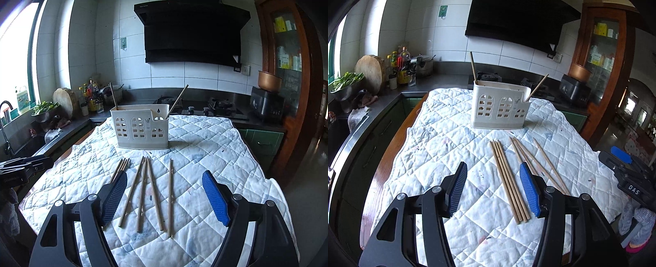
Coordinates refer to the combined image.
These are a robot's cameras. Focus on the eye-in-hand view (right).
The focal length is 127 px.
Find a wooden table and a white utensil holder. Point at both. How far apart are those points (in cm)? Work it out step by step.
Wooden table: pixel (410, 121), depth ≈ 39.6 cm
White utensil holder: pixel (500, 108), depth ≈ 38.4 cm
Offset in the image plane ≈ 33.2 cm
Depth offset = 39.6 - 38.4 = 1.2 cm
Straight-line distance = sqrt(offset in the image plane^2 + depth offset^2) = sqrt(33.2^2 + 1.2^2) = 33.2 cm
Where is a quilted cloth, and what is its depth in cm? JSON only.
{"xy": [443, 143], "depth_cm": 33.3}
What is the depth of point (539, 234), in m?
0.18
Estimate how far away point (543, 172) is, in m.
0.31
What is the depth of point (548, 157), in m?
0.36
